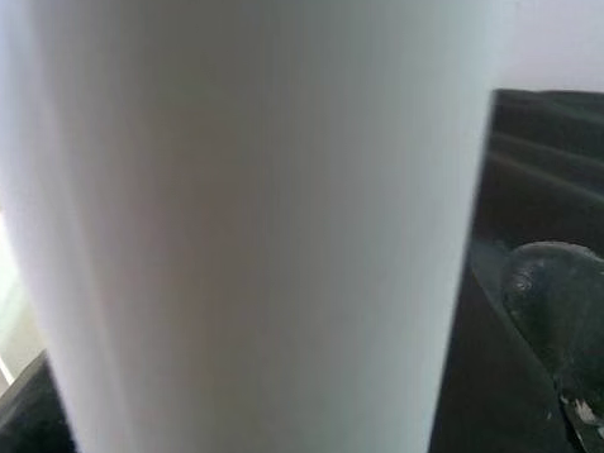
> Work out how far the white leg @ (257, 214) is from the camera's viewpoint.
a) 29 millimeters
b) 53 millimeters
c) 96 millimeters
b
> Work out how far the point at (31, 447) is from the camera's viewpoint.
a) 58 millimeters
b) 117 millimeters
a
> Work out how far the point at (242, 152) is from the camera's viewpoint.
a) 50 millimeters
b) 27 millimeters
a
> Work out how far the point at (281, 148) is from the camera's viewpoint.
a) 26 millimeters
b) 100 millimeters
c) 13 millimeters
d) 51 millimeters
d
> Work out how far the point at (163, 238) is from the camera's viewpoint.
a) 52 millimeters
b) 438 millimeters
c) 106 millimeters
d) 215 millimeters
a
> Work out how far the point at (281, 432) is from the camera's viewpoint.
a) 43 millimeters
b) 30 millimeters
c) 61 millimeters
c
